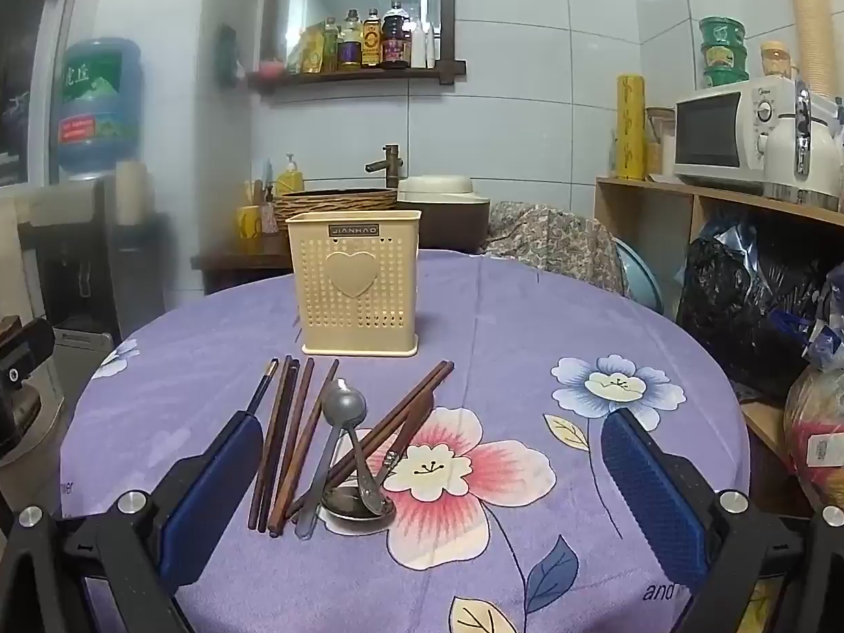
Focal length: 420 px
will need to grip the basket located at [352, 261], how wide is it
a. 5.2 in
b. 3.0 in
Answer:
a
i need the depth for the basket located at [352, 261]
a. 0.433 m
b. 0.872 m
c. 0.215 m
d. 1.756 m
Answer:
a
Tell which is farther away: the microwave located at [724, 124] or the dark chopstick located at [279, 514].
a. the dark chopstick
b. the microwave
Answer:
b
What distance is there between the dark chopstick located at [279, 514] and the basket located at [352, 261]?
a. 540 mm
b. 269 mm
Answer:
b
